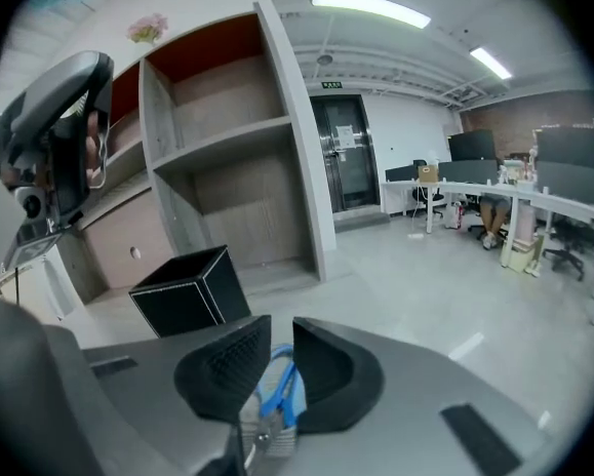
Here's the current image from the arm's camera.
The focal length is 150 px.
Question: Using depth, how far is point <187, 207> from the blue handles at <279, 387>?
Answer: 35.5 cm

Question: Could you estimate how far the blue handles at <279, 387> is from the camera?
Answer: 11.1 cm

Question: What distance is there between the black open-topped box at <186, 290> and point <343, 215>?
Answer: 303.1 cm

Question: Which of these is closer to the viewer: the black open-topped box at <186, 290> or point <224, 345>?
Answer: point <224, 345>

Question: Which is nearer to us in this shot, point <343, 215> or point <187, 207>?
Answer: point <187, 207>

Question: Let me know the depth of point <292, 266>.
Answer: 35.9 cm

